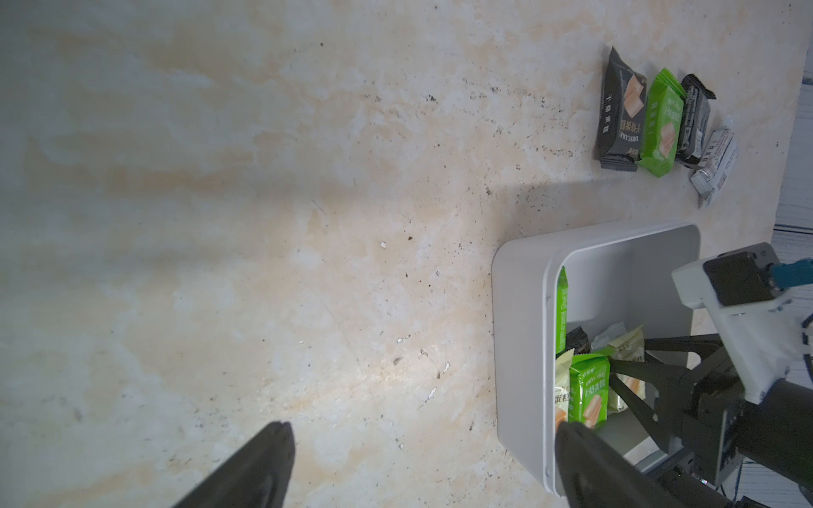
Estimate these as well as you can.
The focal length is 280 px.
[request] After a horizontal flip of this frame, like a selfie preview, where would the black packet seen at (622,117) appear: left or right? Format: JSON
[reply] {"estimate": "left"}
[request] For 'the gripper does not have the dark packet seen at (698,94) on its ___ side' to be inaccurate in the camera view, which word goes in the blank, left or right? Format: JSON
[reply] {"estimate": "right"}
[request] If every pixel's x is replaced by image width minus x, does the dark packet seen at (698,94) then sit to the left or right of the pale yellow packet seen at (563,362)? Format: JSON
[reply] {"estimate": "left"}
